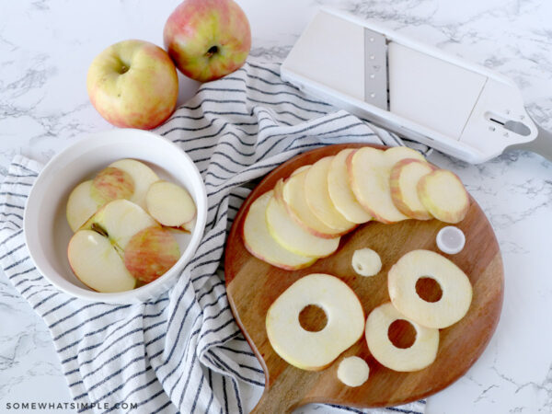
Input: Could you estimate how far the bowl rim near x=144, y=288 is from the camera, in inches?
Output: Approx. 26.4 inches
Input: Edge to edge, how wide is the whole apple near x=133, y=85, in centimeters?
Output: Approx. 8.0 centimeters
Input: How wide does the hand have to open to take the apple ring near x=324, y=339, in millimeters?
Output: Approx. 77 millimeters
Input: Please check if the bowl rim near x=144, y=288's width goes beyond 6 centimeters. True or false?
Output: True
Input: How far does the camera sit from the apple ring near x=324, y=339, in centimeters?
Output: Approx. 68.8 centimeters
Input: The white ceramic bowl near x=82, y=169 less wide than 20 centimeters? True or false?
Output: True
